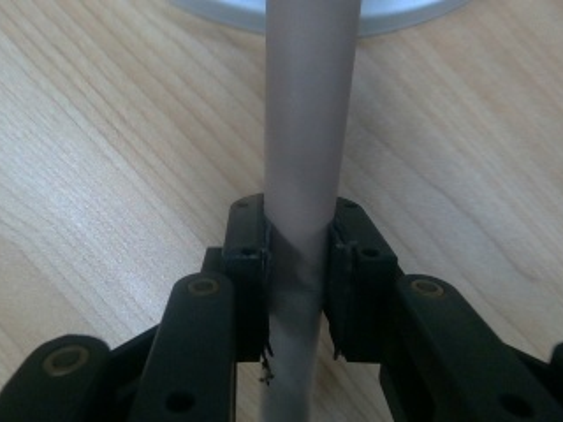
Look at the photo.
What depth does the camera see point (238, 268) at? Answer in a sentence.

The range from the camera to point (238, 268) is 0.075 metres.

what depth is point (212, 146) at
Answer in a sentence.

From the viewpoint of this photo, point (212, 146) is 0.125 metres away.

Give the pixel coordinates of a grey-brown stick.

(308, 132)

